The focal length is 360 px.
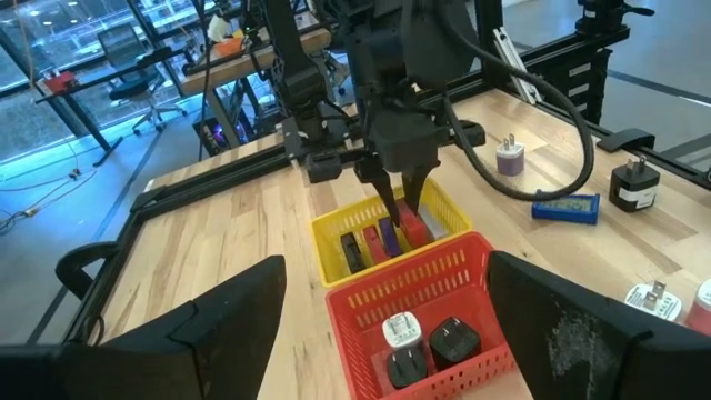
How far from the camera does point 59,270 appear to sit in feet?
1.838

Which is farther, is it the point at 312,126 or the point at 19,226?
the point at 19,226

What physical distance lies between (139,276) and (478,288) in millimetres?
486

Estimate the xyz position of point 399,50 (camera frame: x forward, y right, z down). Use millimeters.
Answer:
(272, 32, -116)

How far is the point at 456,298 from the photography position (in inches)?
13.56

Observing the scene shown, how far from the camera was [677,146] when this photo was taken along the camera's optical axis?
161.6 centimetres

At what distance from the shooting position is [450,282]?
1.134 ft

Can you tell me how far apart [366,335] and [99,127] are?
5.341 meters

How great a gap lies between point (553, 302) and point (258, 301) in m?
0.065

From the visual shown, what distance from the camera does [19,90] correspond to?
405.5cm

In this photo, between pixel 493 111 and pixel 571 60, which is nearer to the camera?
pixel 493 111

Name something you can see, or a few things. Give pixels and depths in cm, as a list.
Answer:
- red tray [444, 279]: 34.3 cm

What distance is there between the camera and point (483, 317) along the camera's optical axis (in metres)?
0.322

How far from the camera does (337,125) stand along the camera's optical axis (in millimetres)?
692

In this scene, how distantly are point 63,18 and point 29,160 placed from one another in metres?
2.025

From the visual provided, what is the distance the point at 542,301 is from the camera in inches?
3.11

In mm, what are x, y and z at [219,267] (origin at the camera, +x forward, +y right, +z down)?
(499, -193, 89)

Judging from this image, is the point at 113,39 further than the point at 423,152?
Yes
